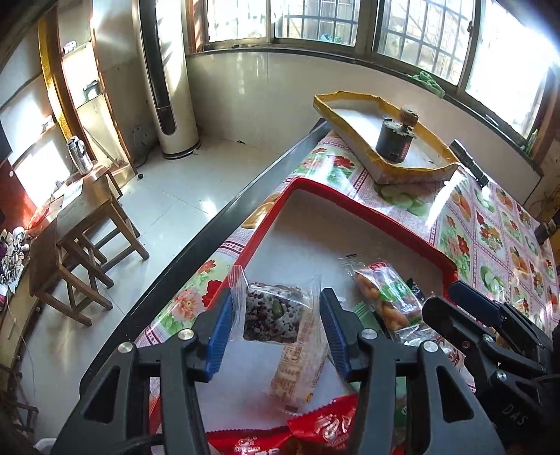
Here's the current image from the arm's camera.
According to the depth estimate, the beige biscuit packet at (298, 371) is 12.7 cm from the camera.
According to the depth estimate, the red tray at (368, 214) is 18.8 cm from the camera.
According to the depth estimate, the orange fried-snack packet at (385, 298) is 14.6 cm from the camera.
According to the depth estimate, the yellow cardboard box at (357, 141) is 28.8 cm from the camera.
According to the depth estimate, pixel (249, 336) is 10.7 cm from the camera.
